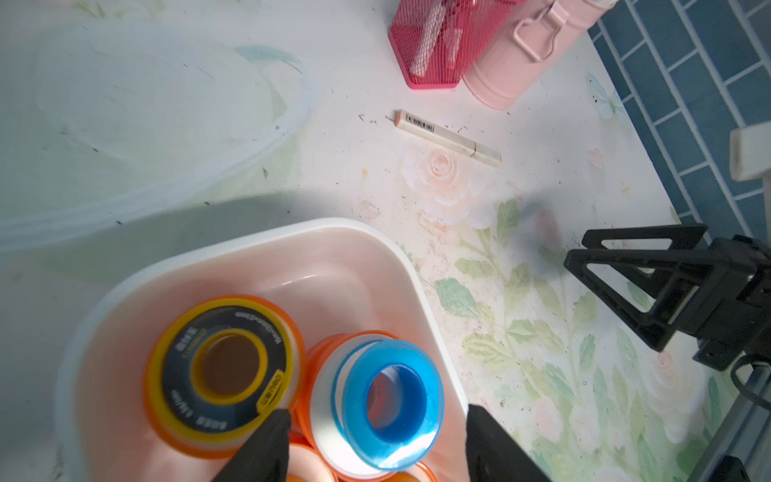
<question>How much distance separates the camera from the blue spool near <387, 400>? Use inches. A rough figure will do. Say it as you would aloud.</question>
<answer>six inches</answer>
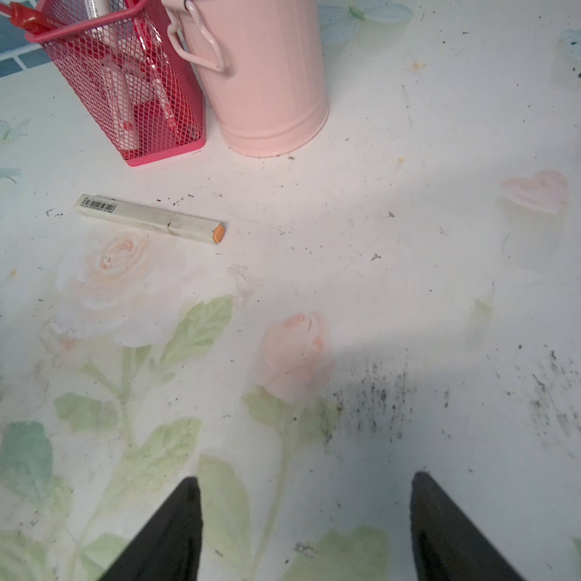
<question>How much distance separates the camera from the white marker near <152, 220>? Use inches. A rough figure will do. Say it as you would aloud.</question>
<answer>ten inches</answer>
